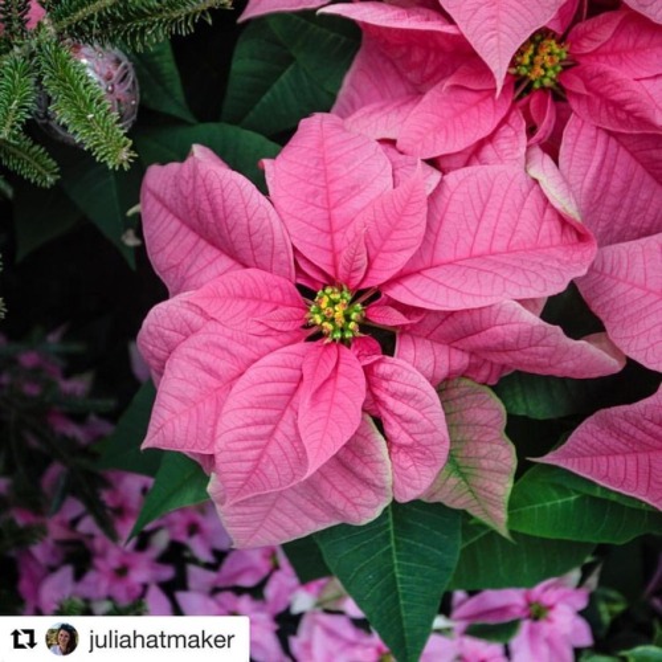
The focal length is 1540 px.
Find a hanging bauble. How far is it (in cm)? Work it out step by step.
Pixel: (106, 80)
Endpoints: (43, 127), (131, 64)
Size in pixels = √((131 − 43)² + (127 − 64)²) = 108 px
Real size ≈ 6.3 cm
Depth = focal length × real size / size in pixels = 1540 × 6.3 / 108 = 89.8 cm
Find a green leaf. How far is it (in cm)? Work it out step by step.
Pixel: (475, 454)
Endpoints: (468, 380), (485, 522)
Size in pixels = √((485 − 468)² + (522 − 380)²) = 143 px
Real size ≈ 7.8 cm
Depth = focal length × real size / size in pixels = 1540 × 7.8 / 143 = 84.0 cm
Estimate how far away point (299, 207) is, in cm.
82.3
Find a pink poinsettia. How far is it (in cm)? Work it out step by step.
Pixel: (329, 318)
Endpoints: (174, 449), (507, 167)
Size in pixels = √((507 − 174)² + (449 − 167)²) = 436 px
Real size ≈ 23.2 cm
Depth = focal length × real size / size in pixels = 1540 × 23.2 / 436 = 81.9 cm
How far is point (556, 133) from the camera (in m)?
0.865
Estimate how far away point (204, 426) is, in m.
0.808
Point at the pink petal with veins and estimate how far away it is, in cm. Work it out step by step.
Pixel: (490, 242)
Endpoints: (381, 287), (580, 224)
Size in pixels = √((580 − 381)² + (287 − 224)²) = 209 px
Real size ≈ 11.0 cm
Depth = focal length × real size / size in pixels = 1540 × 11.0 / 209 = 81.1 cm
